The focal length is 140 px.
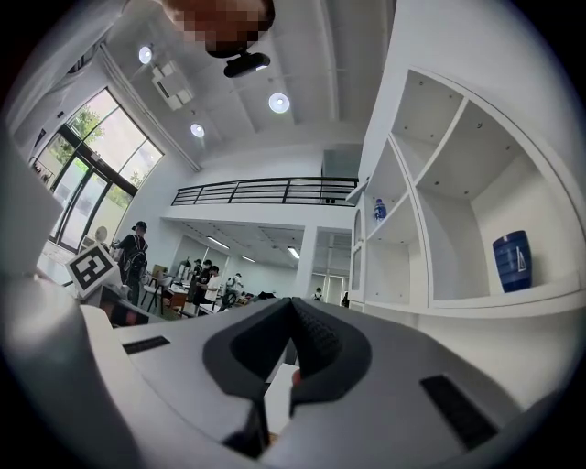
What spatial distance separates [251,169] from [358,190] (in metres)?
3.617

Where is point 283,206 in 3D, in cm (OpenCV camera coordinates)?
(-18.7, -47.1, 263.1)

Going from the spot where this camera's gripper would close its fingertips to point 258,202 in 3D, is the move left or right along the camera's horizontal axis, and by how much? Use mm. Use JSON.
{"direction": "left", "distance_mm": 726}

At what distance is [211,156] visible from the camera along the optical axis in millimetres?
4202

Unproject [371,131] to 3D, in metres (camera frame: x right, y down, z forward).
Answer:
(1.028, -1.309, 1.442)

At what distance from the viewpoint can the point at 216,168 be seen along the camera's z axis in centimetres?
415.1

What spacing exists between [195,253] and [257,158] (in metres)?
4.431

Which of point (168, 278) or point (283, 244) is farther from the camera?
point (283, 244)

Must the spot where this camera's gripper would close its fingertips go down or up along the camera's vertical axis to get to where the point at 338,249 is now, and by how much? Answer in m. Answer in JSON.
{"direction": "down", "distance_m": 0.411}

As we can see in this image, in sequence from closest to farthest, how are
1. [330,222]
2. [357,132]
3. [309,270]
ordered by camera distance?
[309,270], [330,222], [357,132]

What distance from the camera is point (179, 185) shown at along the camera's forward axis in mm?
4106

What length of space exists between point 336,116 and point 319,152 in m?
1.254

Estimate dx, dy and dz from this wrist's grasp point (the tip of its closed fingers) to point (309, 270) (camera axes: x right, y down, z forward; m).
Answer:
(0.248, 0.549, 1.928)

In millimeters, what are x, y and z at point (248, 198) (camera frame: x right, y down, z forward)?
(-1058, -777, 3152)

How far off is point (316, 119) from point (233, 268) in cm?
654.8

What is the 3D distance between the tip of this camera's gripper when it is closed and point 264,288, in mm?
5861

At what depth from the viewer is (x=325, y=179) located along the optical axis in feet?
9.462

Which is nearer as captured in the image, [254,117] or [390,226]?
[390,226]

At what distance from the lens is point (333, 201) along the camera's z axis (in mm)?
2705

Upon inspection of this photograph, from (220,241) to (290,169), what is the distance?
359.7 cm

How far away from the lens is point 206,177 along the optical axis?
4.082m

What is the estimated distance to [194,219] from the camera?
3170mm

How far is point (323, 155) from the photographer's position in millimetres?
3447

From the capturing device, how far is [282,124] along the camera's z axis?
141.03 inches

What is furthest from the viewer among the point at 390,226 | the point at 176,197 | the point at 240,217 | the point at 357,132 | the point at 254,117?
the point at 176,197

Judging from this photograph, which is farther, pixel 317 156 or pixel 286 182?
pixel 317 156

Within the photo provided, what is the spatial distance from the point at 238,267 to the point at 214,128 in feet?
18.282
